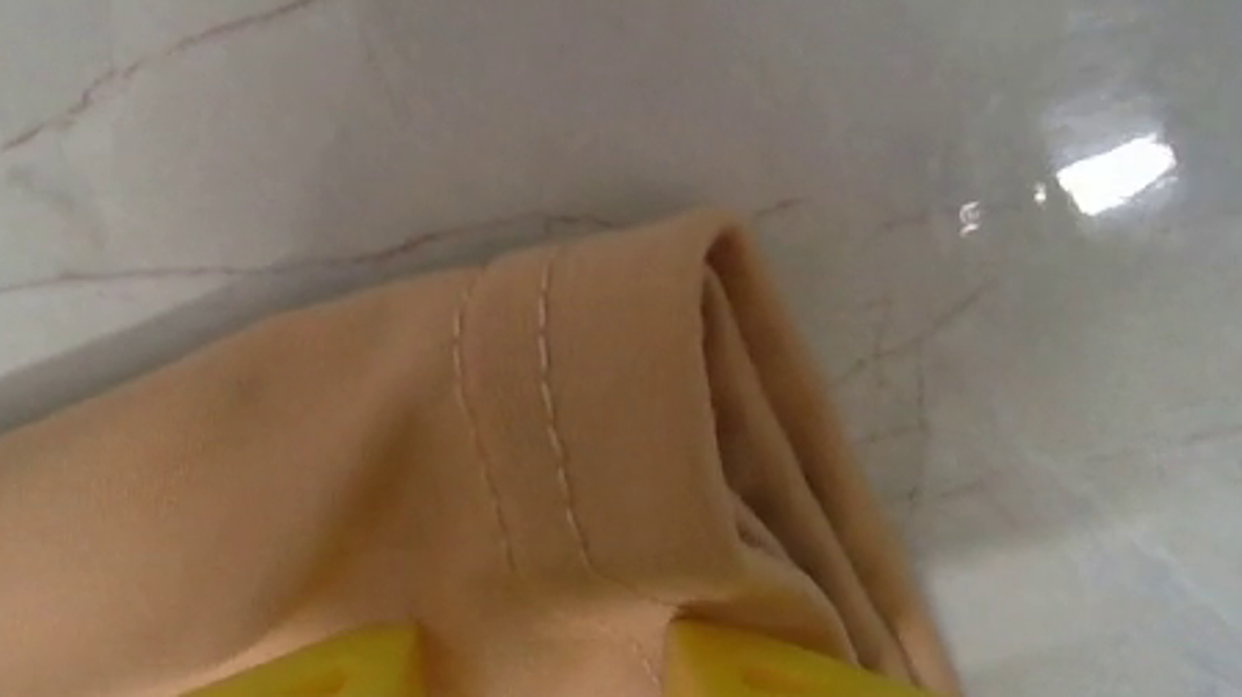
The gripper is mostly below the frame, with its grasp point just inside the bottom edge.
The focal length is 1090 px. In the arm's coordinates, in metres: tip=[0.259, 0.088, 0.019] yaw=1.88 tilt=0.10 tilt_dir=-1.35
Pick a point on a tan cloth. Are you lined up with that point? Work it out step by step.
Tan cloth: at (546, 452)
Where the gripper would land: (541, 678)
Offset right in the image ≈ 0.001 m
Offset up in the image ≈ 0.025 m
Image right, in the arm's axes = (cos(yaw), sin(yaw)) = (cos(1.88), sin(1.88)) = (-0.304, 0.953)
Image up, in the arm's axes = (-sin(yaw), cos(yaw)) = (-0.953, -0.304)
Move = offset right × image right + offset up × image up = 0.001 × (-0.304, 0.953) + 0.025 × (-0.953, -0.304) = (-0.024, -0.007) m
Goal = tip + move = (0.259, 0.088) + (-0.024, -0.007) = (0.235, 0.081) m
Length of the move = √((-0.024)² + (-0.007)²) = 0.025 m
Lined up (within 0.02 m)? 0.025 ≥ 0.02, so no
